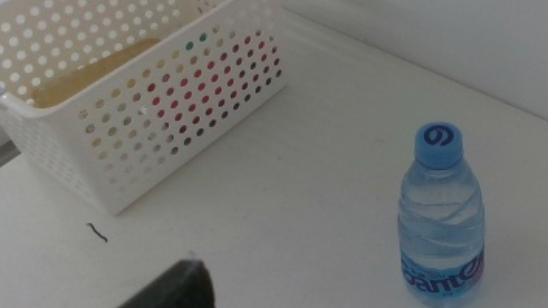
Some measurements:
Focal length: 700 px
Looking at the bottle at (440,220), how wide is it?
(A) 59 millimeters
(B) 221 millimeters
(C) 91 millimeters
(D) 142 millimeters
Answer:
(A)
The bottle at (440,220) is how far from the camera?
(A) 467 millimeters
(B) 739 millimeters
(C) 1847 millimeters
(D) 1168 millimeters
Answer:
(A)
